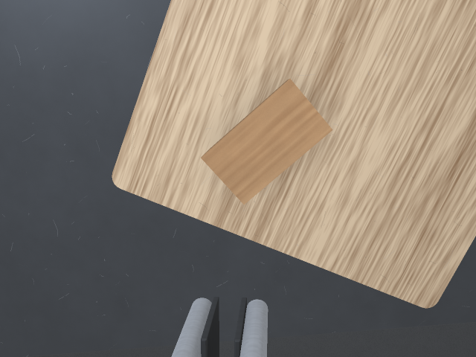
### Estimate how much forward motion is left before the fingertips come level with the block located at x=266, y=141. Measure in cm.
I'd say 24.2 centimeters.

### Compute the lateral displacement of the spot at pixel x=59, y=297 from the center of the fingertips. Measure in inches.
8.5 inches left or so.

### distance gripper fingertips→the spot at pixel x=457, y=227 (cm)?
Something like 35.9 centimeters.

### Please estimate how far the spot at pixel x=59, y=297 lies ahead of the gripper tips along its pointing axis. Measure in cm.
28.7 centimeters forward.

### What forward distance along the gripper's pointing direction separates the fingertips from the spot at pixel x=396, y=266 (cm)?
Close to 29.2 centimeters.

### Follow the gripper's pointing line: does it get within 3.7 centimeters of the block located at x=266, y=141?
yep

